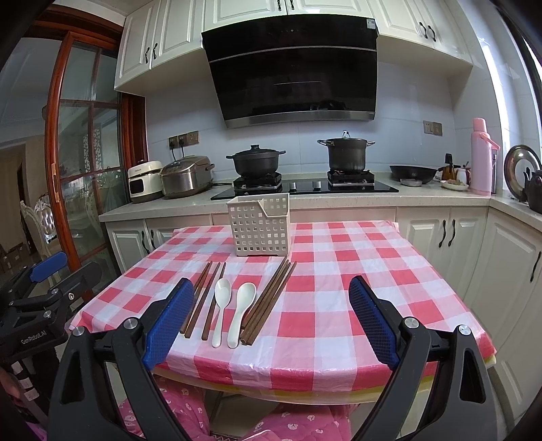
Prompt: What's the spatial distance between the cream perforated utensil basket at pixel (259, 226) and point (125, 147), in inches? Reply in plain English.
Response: Estimated: 56.7 inches.

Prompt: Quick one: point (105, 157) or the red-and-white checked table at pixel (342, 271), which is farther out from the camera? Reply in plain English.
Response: I think point (105, 157).

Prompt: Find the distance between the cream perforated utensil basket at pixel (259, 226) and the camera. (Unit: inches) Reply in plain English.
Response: That's 20.1 inches.

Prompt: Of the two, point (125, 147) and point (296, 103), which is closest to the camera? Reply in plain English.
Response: Pretty sure it's point (296, 103).

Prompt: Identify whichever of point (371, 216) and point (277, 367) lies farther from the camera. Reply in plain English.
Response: Point (371, 216) is more distant.

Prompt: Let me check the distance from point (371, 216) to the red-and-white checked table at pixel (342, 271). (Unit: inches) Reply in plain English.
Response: Roughly 15.3 inches.

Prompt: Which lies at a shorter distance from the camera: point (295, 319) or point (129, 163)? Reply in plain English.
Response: Point (295, 319) is in front.

